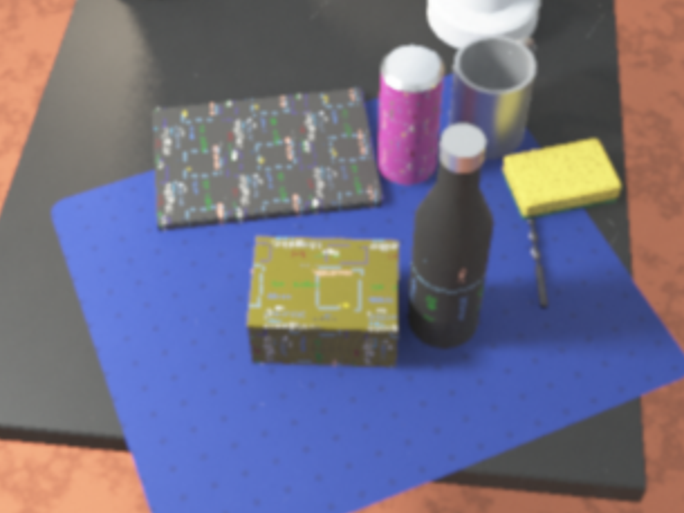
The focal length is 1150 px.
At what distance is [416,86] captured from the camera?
0.956 m

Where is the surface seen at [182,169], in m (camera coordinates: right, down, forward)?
(-0.148, -0.081, 1.064)

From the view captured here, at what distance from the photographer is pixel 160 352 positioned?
966 mm

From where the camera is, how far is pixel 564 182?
1.035 m

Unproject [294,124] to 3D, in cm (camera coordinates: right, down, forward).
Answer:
(-4.5, -12.6, 109.5)

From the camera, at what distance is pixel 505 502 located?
163.4 centimetres

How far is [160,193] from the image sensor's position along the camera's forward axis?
1.048 metres

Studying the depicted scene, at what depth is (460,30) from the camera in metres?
1.142

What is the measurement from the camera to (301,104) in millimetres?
1110

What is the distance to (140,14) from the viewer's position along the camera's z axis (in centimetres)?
120.0
